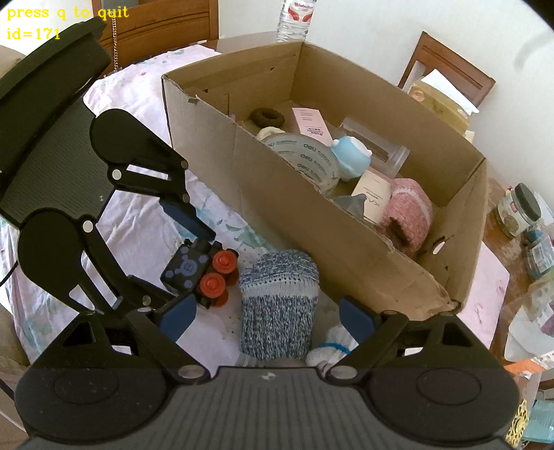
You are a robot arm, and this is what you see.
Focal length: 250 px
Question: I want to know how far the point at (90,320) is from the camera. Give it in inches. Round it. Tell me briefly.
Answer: 3 in or so.

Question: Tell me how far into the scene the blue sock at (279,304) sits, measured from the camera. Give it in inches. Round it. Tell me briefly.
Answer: Roughly 7 in.

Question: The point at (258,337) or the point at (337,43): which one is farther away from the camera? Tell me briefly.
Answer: I think the point at (337,43).

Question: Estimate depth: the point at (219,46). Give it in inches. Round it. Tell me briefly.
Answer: Roughly 19 in from the viewpoint.

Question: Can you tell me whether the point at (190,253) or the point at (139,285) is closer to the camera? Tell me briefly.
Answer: Closer: the point at (139,285)

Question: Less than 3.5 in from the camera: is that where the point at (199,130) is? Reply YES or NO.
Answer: NO

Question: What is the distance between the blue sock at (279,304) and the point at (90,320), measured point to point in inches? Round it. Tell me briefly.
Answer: Roughly 5 in in a straight line.

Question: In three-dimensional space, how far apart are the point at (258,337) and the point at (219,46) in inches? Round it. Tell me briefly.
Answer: About 24 in apart.

